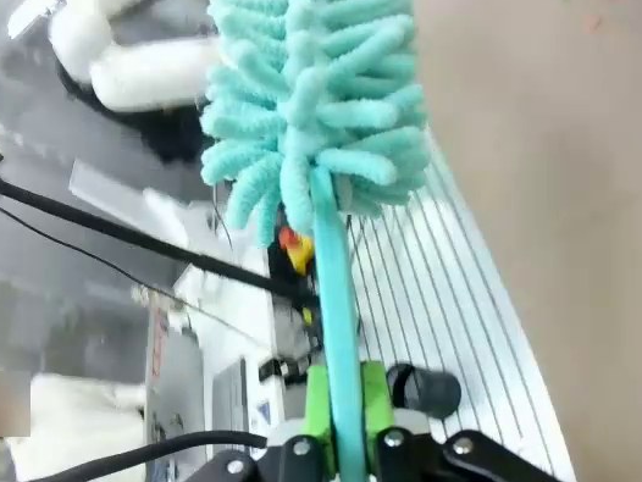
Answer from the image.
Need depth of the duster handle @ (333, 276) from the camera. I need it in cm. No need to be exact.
12
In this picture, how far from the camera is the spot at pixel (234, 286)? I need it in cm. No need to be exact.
110
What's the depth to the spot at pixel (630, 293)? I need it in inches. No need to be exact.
14
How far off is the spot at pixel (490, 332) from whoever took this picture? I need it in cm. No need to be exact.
63
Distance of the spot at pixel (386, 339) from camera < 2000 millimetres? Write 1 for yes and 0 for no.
1
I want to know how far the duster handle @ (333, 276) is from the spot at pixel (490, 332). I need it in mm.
581
